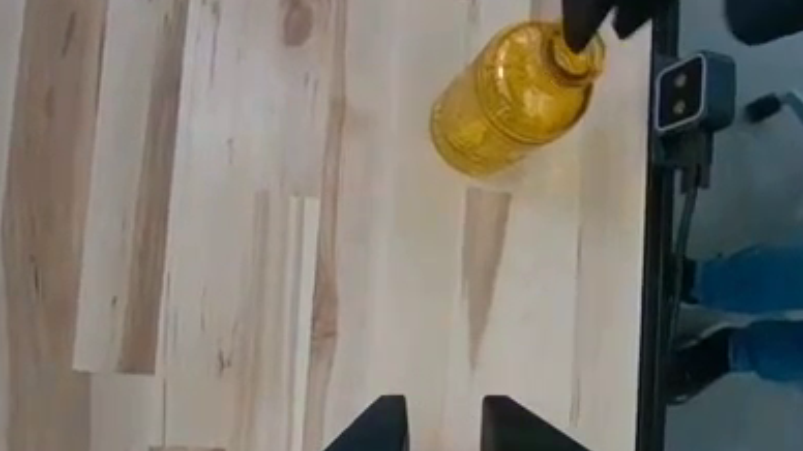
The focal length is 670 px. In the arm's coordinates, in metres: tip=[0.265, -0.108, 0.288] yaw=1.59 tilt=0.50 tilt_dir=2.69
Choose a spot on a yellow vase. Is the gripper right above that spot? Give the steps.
Yellow vase: pixel (512, 100)
Going straight down, the gripper lands at: (290, 388)
Offset right in the image ≈ 0.103 m
Offset up in the image ≈ 0.148 m
Image right, in the arm's axes = (cos(yaw), sin(yaw)) = (cos(1.59), sin(1.59)) = (-0.019, 1.000)
Image up, in the arm's axes = (-sin(yaw), cos(yaw)) = (-1.000, -0.019)
Move = offset right × image right + offset up × image up = 0.103 × (-0.019, 1.000) + 0.148 × (-1.000, -0.019) = (-0.150, 0.100) m
New position = tip + move = (0.265, -0.108) + (-0.150, 0.100) = (0.115, -0.008) m
Length of the move = √((-0.150)² + 0.100²) = 0.180 m
Lined up (within 0.02 m)? 0.180 ≥ 0.02, so no
